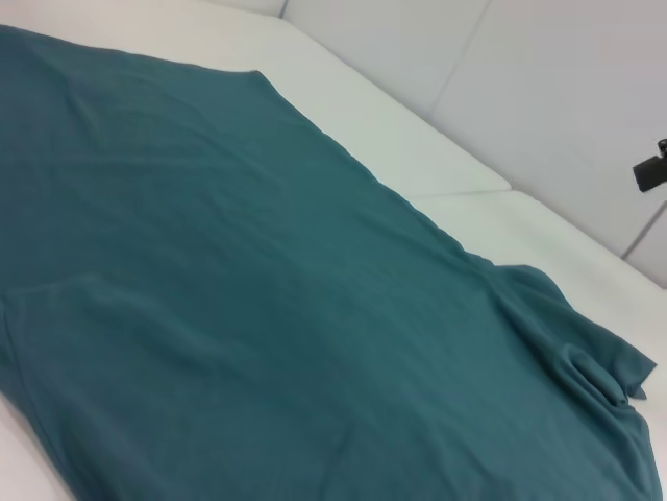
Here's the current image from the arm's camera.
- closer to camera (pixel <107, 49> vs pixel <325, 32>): pixel <107, 49>
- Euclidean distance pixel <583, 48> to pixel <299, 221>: 53.5 centimeters
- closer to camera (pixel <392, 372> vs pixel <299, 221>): pixel <392, 372>
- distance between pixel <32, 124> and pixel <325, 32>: 74.5 centimeters
